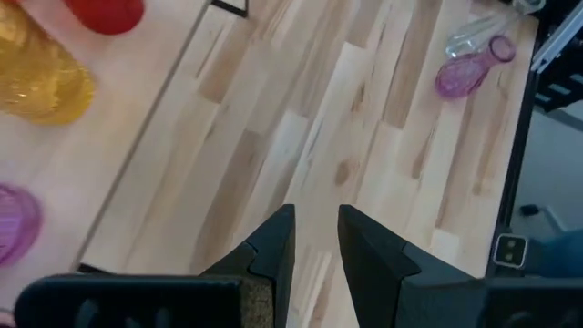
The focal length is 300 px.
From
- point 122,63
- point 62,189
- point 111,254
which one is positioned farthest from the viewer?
point 111,254

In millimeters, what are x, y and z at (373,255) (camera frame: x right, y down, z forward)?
(19, 21, 70)

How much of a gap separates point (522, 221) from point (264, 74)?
1.499 metres

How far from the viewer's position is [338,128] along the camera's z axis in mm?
435

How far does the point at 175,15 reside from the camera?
0.273 metres

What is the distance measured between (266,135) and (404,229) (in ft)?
0.782

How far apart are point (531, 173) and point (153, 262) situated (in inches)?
67.42

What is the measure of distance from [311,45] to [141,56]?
26.6 cm

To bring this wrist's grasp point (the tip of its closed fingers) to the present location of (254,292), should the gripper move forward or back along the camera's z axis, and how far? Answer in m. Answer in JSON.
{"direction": "back", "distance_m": 0.069}

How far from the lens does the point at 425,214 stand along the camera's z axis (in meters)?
0.432

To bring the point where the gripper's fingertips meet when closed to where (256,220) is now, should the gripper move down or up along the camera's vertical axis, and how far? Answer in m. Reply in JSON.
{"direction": "down", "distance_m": 0.052}

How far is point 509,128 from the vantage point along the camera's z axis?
481 mm

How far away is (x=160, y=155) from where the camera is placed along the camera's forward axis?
1.281 ft

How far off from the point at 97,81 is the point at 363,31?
0.385 m

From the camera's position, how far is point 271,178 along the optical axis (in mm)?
408

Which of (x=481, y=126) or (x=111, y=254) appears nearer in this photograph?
(x=111, y=254)

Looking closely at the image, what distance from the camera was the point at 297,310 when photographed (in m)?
0.382

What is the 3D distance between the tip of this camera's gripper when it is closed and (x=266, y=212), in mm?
296

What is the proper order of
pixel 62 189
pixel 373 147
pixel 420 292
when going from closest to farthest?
pixel 420 292
pixel 62 189
pixel 373 147

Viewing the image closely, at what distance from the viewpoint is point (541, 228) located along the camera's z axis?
1.372 meters

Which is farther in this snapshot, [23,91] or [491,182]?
[491,182]

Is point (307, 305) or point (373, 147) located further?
point (373, 147)

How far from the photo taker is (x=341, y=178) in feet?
1.386

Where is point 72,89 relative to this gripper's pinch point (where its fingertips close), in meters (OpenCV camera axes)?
(-0.178, -0.078, 0.112)

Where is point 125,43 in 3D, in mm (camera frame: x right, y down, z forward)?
(-150, -110, 261)

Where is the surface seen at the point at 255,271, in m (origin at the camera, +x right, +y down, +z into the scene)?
(-0.008, 0.021, 0.061)

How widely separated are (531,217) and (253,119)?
1548 millimetres
